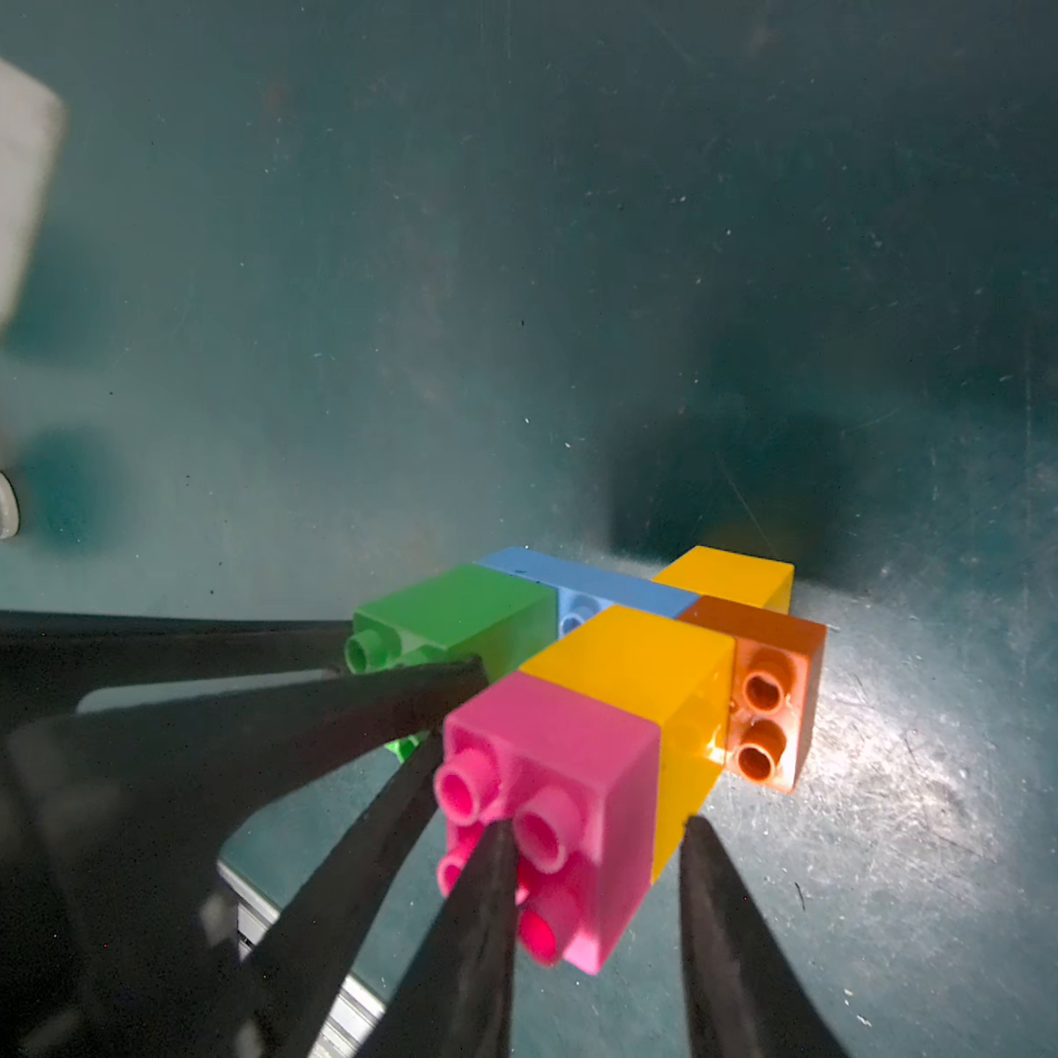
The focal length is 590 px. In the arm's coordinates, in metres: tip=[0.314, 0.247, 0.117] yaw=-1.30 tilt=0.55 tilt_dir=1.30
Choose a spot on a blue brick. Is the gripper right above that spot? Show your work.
Blue brick: pixel (591, 589)
Spot straight below the gripper: (582, 860)
Error right in the picture ≈ -0.027 m
Error up in the picture ≈ 0.024 m
Picture right, in the arm's axes = (cos(yaw), sin(yaw)) = (cos(-1.30), sin(-1.30)) = (0.267, -0.964)
Picture up, in the arm's axes = (-sin(yaw), cos(yaw)) = (0.964, 0.267)
Move = error right · picture right + error up · picture up = -0.027 · (0.267, -0.964) + 0.024 · (0.964, 0.267) = (0.016, 0.032) m
New position = tip + move = (0.314, 0.247) + (0.016, 0.032) = (0.330, 0.279) m
Distance to move = √(0.016² + 0.032²) = 0.036 m
Lined up (within 0.02 m)? 0.036 ≥ 0.02, so no
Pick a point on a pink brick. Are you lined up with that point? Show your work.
Pink brick: pixel (549, 765)
Spot straight below the gripper: (582, 860)
Error right in the picture ≈ -0.002 m
Error up in the picture ≈ 0.019 m
Picture right, in the arm's axes = (cos(yaw), sin(yaw)) = (cos(-1.30), sin(-1.30)) = (0.267, -0.964)
Picture up, in the arm's axes = (-sin(yaw), cos(yaw)) = (0.964, 0.267)
Move = error right · picture right + error up · picture up = -0.002 · (0.267, -0.964) + 0.019 · (0.964, 0.267) = (0.018, 0.007) m
New position = tip + move = (0.314, 0.247) + (0.018, 0.007) = (0.332, 0.254) m
Distance to move = √(0.018² + 0.007²) = 0.019 m
Lined up (within 0.02 m)? 0.019 < 0.02, so yes
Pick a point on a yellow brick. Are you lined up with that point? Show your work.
Yellow brick: pixel (720, 575)
Spot straight below the gripper: (582, 860)
Error right in the picture ≈ -0.001 m
Error up in the picture ≈ 0.024 m
Picture right, in the arm's axes = (cos(yaw), sin(yaw)) = (cos(-1.30), sin(-1.30)) = (0.267, -0.964)
Picture up, in the arm's axes = (-sin(yaw), cos(yaw)) = (0.964, 0.267)
Move = error right · picture right + error up · picture up = -0.001 · (0.267, -0.964) + 0.024 · (0.964, 0.267) = (0.023, 0.007) m
New position = tip + move = (0.314, 0.247) + (0.023, 0.007) = (0.337, 0.254) m
Distance to move = √(0.023² + 0.007²) = 0.024 m
Lined up (within 0.02 m)? 0.024 ≥ 0.02, so no
